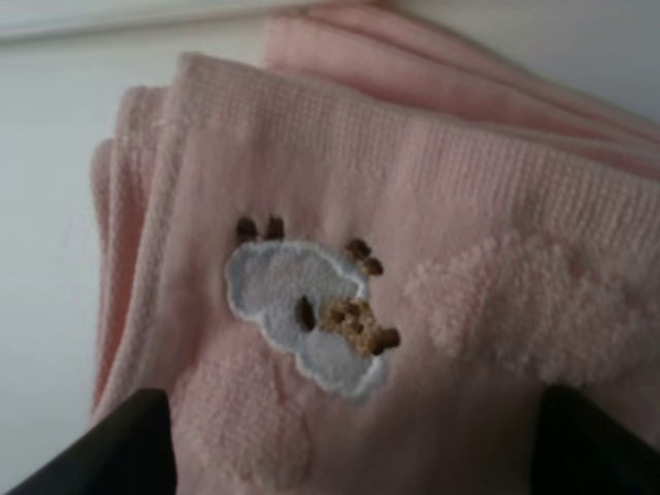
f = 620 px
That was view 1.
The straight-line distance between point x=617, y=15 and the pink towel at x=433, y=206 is 56mm.
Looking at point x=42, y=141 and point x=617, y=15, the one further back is point x=42, y=141.
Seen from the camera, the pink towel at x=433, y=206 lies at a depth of 122mm.
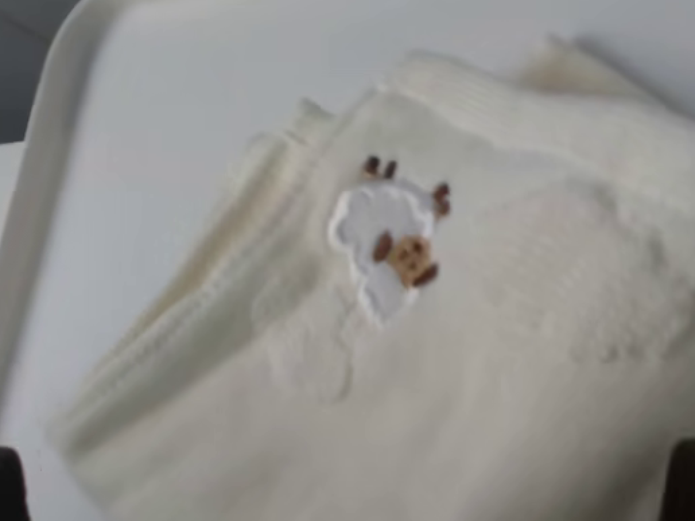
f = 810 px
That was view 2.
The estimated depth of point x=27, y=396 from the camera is 291mm.
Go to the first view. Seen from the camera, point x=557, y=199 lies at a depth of 113mm.
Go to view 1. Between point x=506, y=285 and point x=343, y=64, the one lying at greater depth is point x=343, y=64.
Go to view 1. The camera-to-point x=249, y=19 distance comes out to 179mm.
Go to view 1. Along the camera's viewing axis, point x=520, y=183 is 114mm out.
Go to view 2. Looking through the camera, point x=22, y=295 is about 300mm away.
